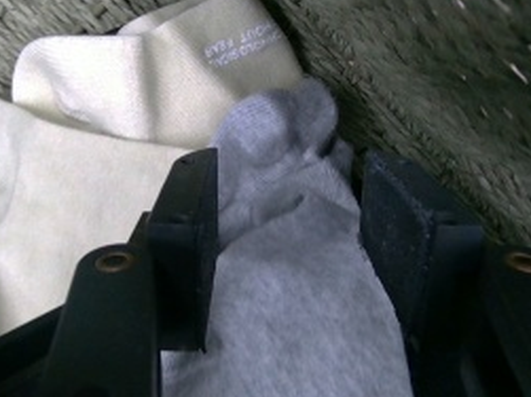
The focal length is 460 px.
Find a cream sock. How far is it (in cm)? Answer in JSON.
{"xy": [147, 83], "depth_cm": 13.4}
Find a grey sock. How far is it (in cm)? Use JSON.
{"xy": [305, 345], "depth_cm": 12.8}
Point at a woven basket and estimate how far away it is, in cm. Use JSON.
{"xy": [424, 26], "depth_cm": 9.5}
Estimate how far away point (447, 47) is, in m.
0.093
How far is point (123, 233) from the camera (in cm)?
13.6
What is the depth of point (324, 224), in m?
0.124
